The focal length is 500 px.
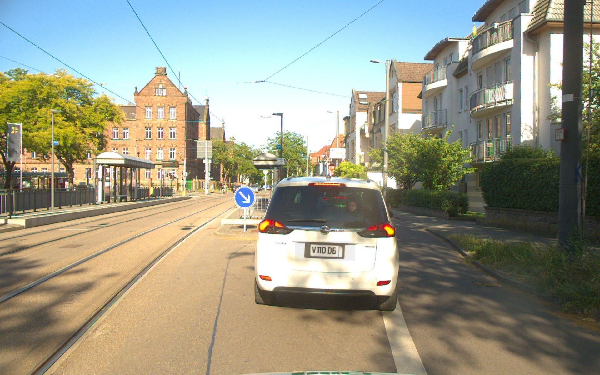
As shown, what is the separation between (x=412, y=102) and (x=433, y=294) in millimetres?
44555

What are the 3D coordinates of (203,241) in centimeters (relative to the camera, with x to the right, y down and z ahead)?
(-281, 151, 1395)

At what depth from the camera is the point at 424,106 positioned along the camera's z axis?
4072 centimetres

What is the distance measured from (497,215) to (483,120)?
12.4m

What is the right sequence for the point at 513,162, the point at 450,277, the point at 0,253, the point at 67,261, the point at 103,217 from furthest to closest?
1. the point at 103,217
2. the point at 513,162
3. the point at 0,253
4. the point at 67,261
5. the point at 450,277

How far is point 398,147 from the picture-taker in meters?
30.4

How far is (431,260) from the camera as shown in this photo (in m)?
11.0

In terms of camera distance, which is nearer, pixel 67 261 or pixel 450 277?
pixel 450 277

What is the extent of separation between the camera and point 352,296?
6990 mm

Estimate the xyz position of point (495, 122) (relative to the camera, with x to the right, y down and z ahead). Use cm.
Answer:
(1053, -324, 2793)

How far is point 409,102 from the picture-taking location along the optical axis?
49943 mm

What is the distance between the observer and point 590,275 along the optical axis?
7.25 m

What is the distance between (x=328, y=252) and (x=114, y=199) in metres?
30.9

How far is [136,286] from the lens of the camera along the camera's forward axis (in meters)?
7.81

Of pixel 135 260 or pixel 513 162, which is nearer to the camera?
pixel 135 260

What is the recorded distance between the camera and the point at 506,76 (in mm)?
26836

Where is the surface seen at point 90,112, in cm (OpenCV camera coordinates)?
(-2366, -764, 5574)

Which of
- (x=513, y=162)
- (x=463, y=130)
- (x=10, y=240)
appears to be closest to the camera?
(x=10, y=240)

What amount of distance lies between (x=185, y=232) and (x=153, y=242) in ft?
8.76

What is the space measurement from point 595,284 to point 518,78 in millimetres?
20972

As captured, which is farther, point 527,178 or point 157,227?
point 157,227

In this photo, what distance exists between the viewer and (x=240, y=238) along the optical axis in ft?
48.1

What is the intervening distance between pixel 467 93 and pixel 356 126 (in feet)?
111
